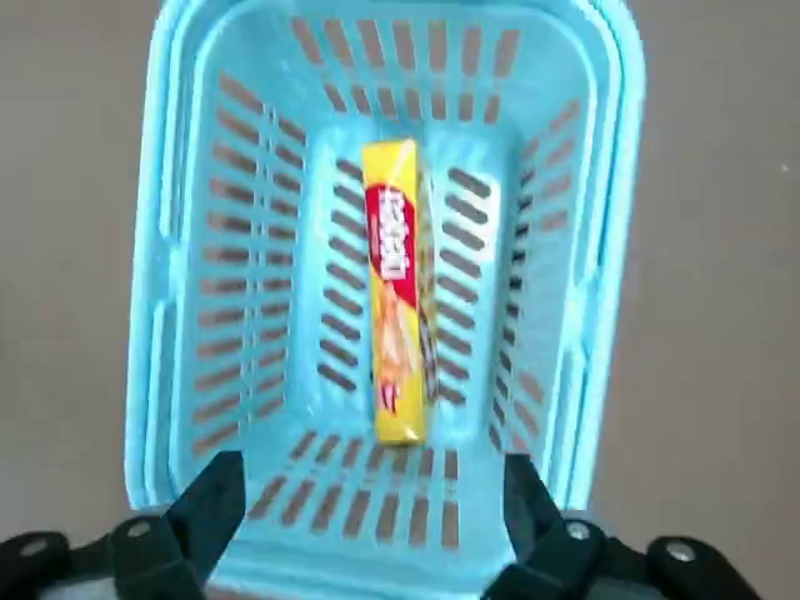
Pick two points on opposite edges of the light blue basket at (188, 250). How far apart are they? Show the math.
Physical span ≈ 23.5 cm
Edge pixels: (133, 285), (617, 307)
Span in the image = √((617 − 133)² + (307 − 285)²) = 484 px
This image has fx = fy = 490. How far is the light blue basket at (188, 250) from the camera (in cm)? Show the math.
Depth = focal length × physical span ÷ span in the image = 490 × 23.5 ÷ 484 = 23.8 cm
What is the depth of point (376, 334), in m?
0.315
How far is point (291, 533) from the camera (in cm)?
27.0
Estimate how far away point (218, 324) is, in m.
0.296
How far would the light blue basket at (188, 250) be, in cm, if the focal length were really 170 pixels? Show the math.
Depth = focal length × physical span ÷ span in the image = 170 × 23.5 ÷ 484 = 8.3 cm
